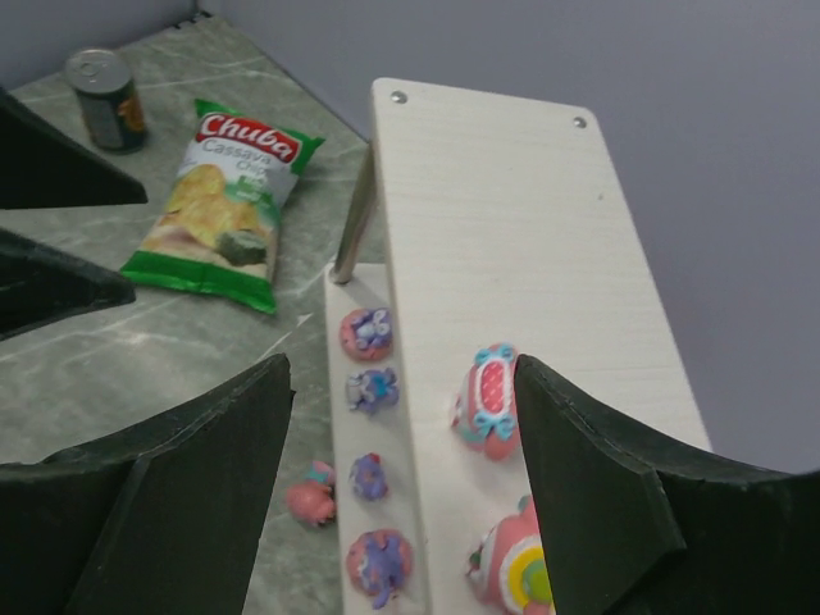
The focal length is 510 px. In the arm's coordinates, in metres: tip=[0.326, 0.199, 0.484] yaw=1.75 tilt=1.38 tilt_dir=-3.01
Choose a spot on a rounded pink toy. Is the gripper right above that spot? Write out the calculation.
Rounded pink toy: at (365, 332)
Where the gripper would land: (305, 515)
Error right in the image: about 0.042 m
Error up in the image: about 0.187 m
Image right, in the arm's axes = (cos(yaw), sin(yaw)) = (cos(1.75), sin(1.75)) = (-0.178, 0.984)
Image up, in the arm's axes = (-sin(yaw), cos(yaw)) = (-0.984, -0.178)
Move = error right * image right + error up * image up = 0.042 * (-0.178, 0.984) + 0.187 * (-0.984, -0.178) = (-0.191, 0.008) m
Target = tip + move = (0.326, 0.199) + (-0.191, 0.008) = (0.135, 0.207) m
Distance to move = sqrt((-0.191)^2 + 0.008^2) = 0.191 m
Lined up (within 0.02 m)? 0.191 >= 0.02, so no
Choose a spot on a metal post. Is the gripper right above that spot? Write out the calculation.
Metal post: at (363, 201)
Where the gripper would land: (305, 515)
Error right in the image: about 0.012 m
Error up in the image: about 0.257 m
Image right, in the arm's axes = (cos(yaw), sin(yaw)) = (cos(1.75), sin(1.75)) = (-0.178, 0.984)
Image up, in the arm's axes = (-sin(yaw), cos(yaw)) = (-0.984, -0.178)
Move = error right * image right + error up * image up = 0.012 * (-0.178, 0.984) + 0.257 * (-0.984, -0.178) = (-0.255, -0.034) m
Target = tip + move = (0.326, 0.199) + (-0.255, -0.034) = (0.071, 0.165) m
Distance to move = sqrt((-0.255)^2 + (-0.034)^2) = 0.257 m
Lined up (within 0.02 m)? 0.257 >= 0.02, so no
